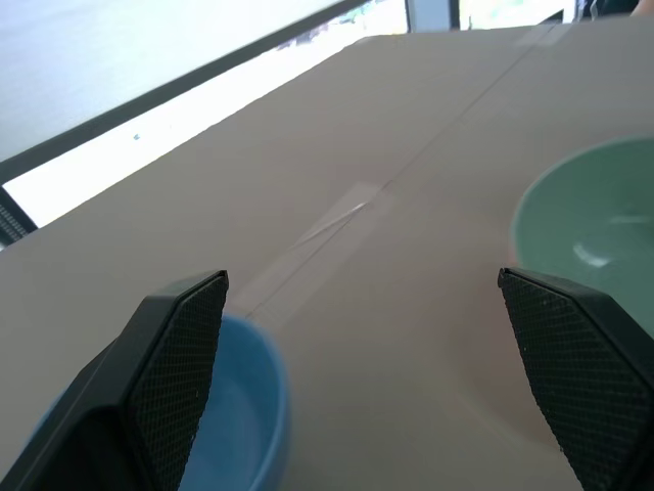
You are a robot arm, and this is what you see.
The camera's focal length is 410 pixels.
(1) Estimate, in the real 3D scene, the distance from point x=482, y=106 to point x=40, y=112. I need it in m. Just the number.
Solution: 0.733
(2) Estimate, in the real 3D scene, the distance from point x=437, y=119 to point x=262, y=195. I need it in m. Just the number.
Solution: 0.236
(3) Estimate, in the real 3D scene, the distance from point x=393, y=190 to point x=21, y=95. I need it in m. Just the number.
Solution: 0.682
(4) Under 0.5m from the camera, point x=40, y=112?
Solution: No.
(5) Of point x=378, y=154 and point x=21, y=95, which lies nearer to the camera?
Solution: point x=378, y=154
